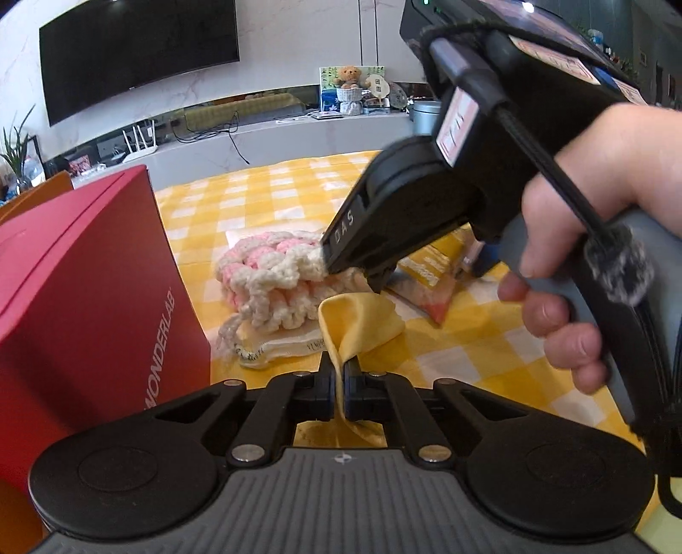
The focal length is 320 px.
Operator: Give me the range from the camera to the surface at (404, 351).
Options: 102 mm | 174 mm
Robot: 174 mm
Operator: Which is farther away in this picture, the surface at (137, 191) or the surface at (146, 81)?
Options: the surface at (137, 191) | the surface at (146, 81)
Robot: the surface at (146, 81)
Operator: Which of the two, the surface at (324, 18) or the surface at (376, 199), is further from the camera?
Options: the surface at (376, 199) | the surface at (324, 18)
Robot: the surface at (324, 18)
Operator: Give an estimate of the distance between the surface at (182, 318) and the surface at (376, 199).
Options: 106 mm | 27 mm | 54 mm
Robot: 106 mm
